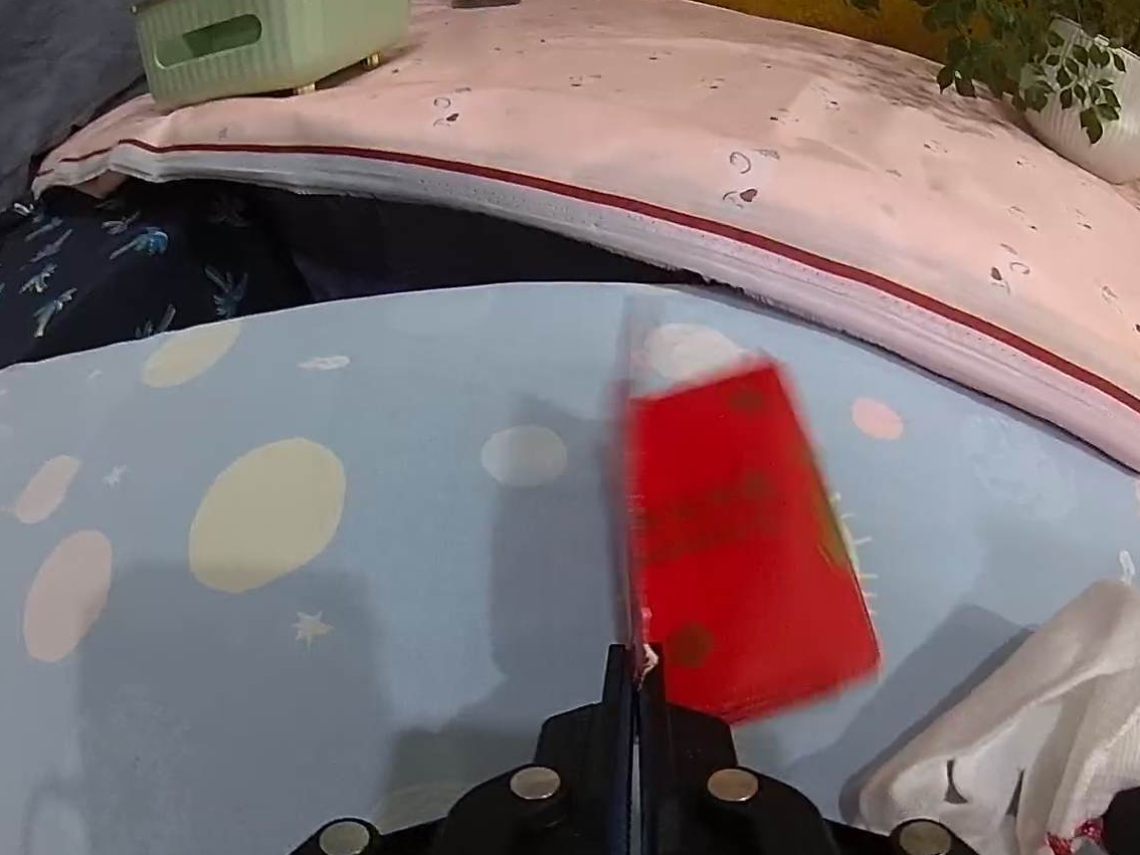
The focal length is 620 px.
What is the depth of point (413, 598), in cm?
14.5
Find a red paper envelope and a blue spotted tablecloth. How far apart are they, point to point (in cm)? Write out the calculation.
Red paper envelope: pixel (739, 541), depth ≈ 13.5 cm
Blue spotted tablecloth: pixel (230, 611), depth ≈ 13.7 cm
Difference across the image ≈ 13.2 cm
Depth difference = 13.7 - 13.5 = 0.2 cm
Total distance = √(difference across the image² + depth difference²) = √(13.2² + 0.2²) = 13.2 cm
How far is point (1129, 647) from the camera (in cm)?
10.3
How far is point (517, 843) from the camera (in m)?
0.067
